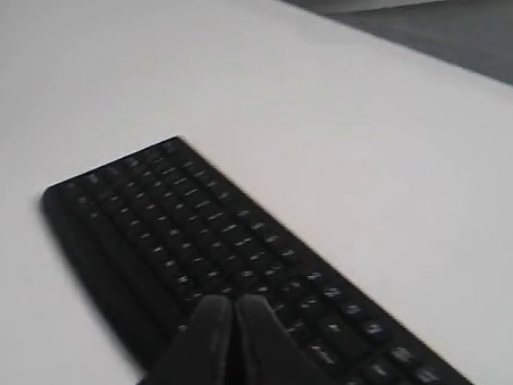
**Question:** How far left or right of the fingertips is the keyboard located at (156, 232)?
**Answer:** Probably 51 mm to the left.

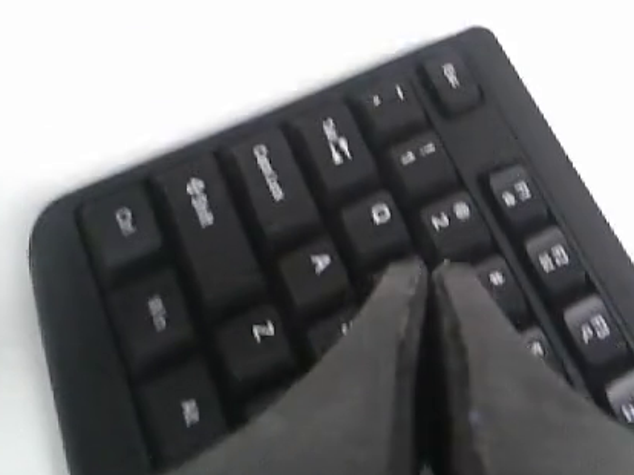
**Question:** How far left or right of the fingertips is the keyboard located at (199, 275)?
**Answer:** Probably 55 mm to the left.

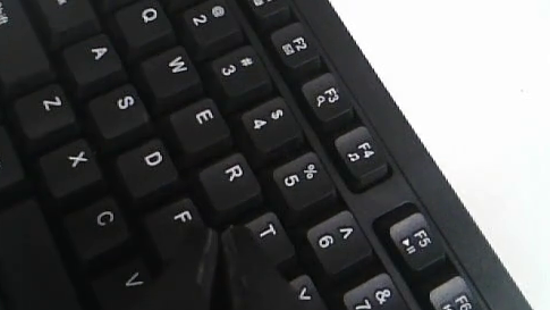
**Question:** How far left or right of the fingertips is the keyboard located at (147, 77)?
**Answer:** Probably 19 mm to the left.

